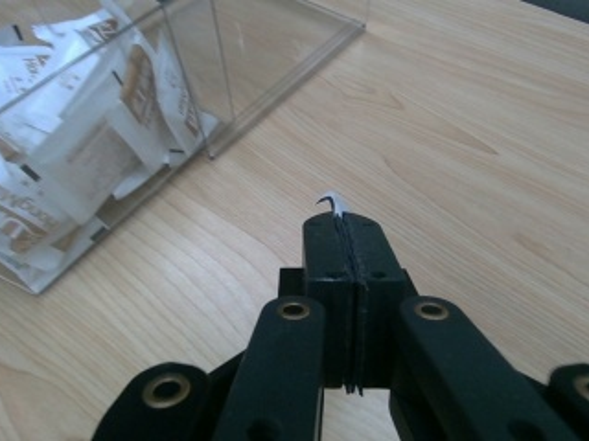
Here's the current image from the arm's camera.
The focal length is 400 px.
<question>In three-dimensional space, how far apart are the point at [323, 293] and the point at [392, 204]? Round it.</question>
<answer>About 17 cm</answer>
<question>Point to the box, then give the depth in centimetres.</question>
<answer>[282, 56], 32 cm</answer>
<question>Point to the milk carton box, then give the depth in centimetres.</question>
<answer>I can't find the milk carton box in this picture.</answer>
